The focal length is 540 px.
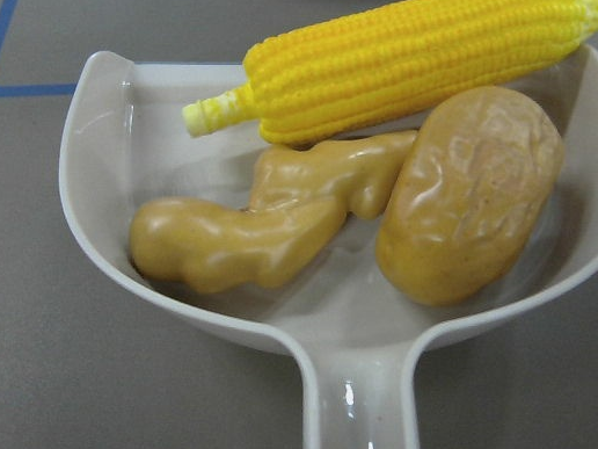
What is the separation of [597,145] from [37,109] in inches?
12.46

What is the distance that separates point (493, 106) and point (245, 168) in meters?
0.115

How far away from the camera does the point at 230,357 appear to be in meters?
0.252

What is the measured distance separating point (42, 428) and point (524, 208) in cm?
21.7

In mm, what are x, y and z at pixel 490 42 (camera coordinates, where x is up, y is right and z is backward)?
(77, 81, -226)

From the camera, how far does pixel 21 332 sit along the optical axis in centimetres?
26.1

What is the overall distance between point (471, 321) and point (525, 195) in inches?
2.20

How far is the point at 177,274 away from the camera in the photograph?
0.208 m

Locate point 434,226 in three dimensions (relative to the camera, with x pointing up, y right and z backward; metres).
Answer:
(-0.001, 0.046, -0.183)

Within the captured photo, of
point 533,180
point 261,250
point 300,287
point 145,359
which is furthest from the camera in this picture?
point 145,359

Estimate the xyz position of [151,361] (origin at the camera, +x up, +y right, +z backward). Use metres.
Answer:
(-0.064, -0.069, -0.252)

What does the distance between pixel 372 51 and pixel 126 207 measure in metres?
0.125

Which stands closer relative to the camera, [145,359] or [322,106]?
[322,106]

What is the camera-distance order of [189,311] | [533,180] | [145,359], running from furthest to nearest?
1. [145,359]
2. [533,180]
3. [189,311]

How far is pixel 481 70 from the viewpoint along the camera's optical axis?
23.1 cm

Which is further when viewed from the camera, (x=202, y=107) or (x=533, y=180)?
(x=202, y=107)

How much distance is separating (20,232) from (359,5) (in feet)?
0.936

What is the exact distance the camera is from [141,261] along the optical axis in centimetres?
20.7

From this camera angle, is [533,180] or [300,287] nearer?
[533,180]

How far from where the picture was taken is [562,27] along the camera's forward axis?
0.758 feet

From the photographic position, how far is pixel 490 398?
24.2 cm

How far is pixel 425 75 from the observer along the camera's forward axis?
0.227m

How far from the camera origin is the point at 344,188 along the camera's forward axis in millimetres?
218
